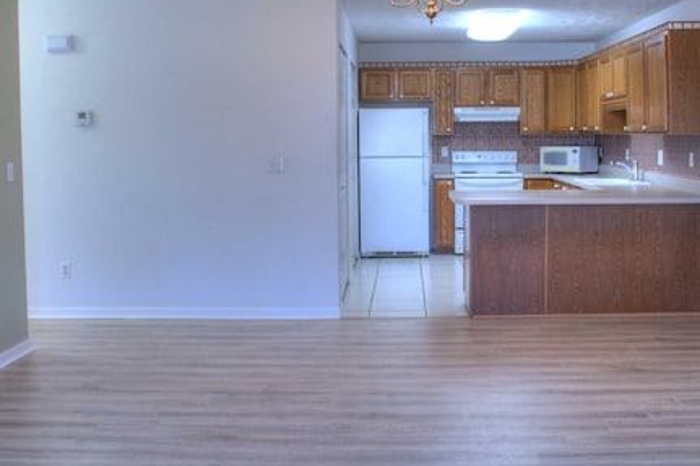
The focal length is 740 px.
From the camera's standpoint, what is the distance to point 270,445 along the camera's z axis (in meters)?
3.23

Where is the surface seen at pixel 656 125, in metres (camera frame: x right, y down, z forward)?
(2.23, -0.78, 5.22)

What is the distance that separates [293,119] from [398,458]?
2929 millimetres

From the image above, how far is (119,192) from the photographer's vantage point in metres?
5.48

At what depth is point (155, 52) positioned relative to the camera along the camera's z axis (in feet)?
17.5

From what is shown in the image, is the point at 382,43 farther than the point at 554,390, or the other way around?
the point at 382,43

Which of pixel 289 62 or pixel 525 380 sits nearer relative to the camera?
pixel 525 380

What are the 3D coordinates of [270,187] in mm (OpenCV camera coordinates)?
(-576, -334, 5397)

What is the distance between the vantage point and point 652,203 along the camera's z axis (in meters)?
5.15

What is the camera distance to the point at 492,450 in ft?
10.2

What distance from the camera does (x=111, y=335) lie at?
16.8 feet

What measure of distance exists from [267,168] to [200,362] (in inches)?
61.9

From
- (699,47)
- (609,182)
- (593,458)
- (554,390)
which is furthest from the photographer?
(609,182)

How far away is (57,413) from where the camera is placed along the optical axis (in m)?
3.68

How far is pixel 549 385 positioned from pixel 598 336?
1.08 metres

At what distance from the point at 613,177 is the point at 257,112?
3963 mm

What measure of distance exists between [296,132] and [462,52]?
12.2 ft

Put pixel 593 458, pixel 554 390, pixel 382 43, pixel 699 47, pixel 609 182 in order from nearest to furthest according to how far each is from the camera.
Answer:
pixel 593 458
pixel 554 390
pixel 699 47
pixel 609 182
pixel 382 43

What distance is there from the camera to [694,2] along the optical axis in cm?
525

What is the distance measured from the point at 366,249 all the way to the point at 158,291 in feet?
9.73

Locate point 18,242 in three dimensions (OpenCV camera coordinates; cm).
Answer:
(-201, 5, 461)

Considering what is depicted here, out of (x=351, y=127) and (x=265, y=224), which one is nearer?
(x=265, y=224)

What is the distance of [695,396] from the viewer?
12.0 feet
